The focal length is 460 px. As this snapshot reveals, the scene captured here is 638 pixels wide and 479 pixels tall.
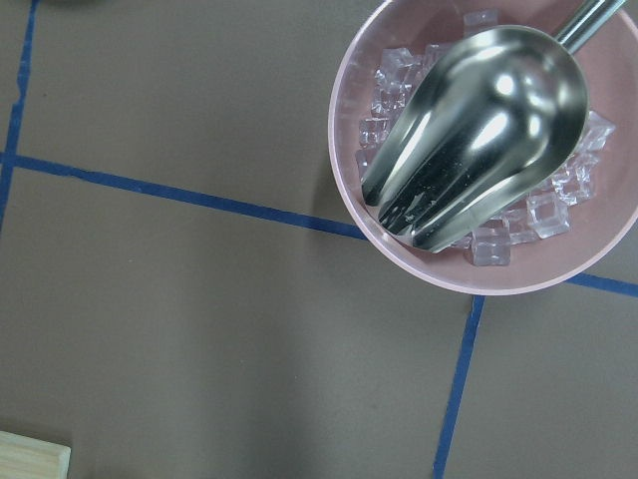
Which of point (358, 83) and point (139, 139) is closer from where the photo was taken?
point (358, 83)

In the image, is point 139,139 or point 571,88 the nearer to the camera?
point 571,88

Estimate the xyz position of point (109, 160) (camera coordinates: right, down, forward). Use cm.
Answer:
(-17.3, -6.4, 37.9)

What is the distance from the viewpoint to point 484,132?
0.951ft

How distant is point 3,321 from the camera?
1.278ft

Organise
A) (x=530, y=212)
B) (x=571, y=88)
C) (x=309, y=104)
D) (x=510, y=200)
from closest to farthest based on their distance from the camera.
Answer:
(x=571, y=88) → (x=510, y=200) → (x=530, y=212) → (x=309, y=104)

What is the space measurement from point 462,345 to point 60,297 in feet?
1.110

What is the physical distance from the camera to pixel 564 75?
0.270 metres

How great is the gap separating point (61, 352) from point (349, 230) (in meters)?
0.266

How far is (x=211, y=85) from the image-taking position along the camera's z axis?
372mm

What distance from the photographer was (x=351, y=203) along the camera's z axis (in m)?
0.284

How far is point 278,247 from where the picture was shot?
0.379m

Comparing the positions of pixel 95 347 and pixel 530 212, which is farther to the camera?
pixel 95 347

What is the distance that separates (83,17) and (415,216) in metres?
0.311

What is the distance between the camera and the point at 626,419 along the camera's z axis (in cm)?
38.0

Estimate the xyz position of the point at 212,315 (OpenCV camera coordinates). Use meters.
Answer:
(-0.089, 0.065, 0.385)

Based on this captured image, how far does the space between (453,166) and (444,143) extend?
0.64 inches

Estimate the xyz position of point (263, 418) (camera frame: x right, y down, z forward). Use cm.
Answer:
(-4.7, 15.3, 38.9)

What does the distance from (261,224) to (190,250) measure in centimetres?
6.3

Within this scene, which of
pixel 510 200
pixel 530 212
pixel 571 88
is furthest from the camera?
pixel 530 212

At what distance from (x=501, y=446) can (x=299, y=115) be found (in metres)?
0.322

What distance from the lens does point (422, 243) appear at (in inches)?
12.45

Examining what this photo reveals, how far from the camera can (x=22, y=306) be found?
38.8 centimetres
